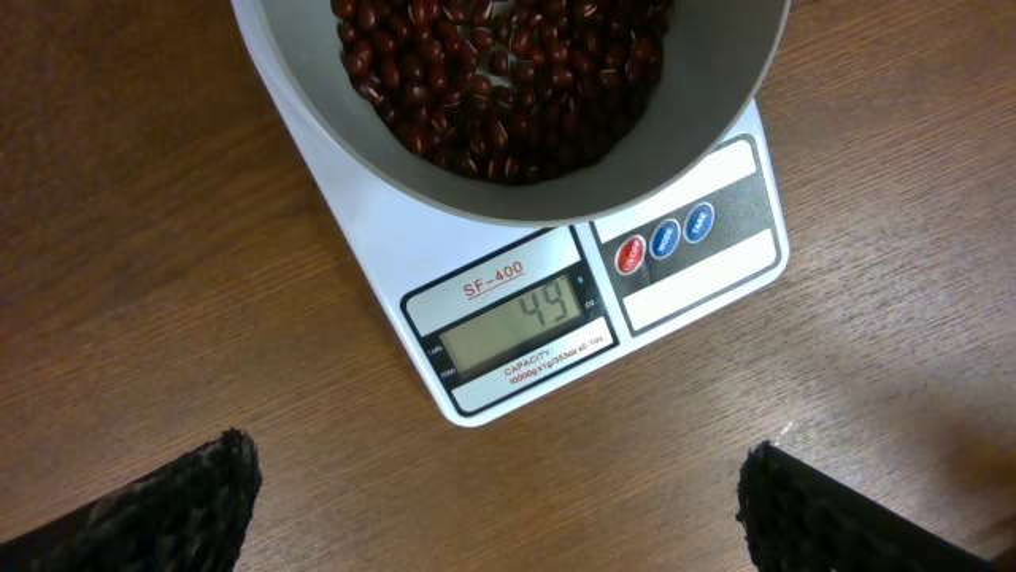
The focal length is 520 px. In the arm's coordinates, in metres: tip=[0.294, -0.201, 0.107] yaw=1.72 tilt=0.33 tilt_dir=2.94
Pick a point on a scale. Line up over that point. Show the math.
Scale: at (519, 304)
Where the gripper would land: (475, 339)
Gap right in the picture ≈ 0.016 m
Gap up in the picture ≈ 0.013 m
Picture right, in the arm's axes = (cos(yaw), sin(yaw)) = (cos(1.72), sin(1.72)) = (-0.149, 0.989)
Picture up, in the arm's axes = (-sin(yaw), cos(yaw)) = (-0.989, -0.149)
Move = gap right × picture right + gap up × picture up = 0.016 × (-0.149, 0.989) + 0.013 × (-0.989, -0.149) = (-0.015, 0.014) m
Goal = tip + move = (0.294, -0.201) + (-0.015, 0.014) = (0.279, -0.187) m
Length of the move = √((-0.015)² + 0.014²) = 0.021 m
Lined up before the move (within 0.02 m)? 0.021 ≥ 0.02, so no
